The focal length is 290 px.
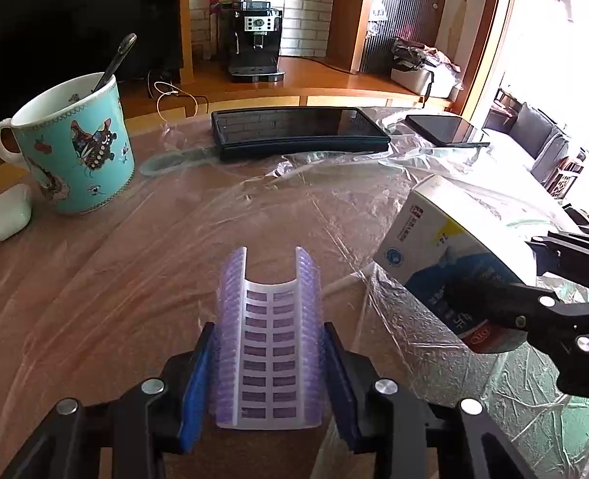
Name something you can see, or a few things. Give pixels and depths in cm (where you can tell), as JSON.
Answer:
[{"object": "small white case", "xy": [10, 213]}, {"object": "teal mug", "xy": [75, 151], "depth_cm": 14.1}, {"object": "box", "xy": [447, 261], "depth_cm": 12.0}]

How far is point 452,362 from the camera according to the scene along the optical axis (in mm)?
138

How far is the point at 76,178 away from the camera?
0.15 m

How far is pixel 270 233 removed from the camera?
0.18 meters

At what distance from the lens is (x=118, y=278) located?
14.4cm

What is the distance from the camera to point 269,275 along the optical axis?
0.526ft

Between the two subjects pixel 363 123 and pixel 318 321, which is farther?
pixel 363 123

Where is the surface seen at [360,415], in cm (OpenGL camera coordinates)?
(1.9, -4.7, -6.8)

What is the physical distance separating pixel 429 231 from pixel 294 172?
12.4 centimetres

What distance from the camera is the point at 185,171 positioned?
210 millimetres

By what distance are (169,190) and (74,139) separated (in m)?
0.08

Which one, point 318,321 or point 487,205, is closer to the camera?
point 318,321

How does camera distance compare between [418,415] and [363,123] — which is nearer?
[418,415]

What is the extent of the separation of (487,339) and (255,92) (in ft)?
3.72

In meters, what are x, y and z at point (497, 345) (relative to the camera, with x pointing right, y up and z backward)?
(0.101, -0.048, -0.111)

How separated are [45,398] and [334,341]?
145mm

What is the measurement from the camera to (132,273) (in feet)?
0.48

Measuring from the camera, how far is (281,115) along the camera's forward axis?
0.26m
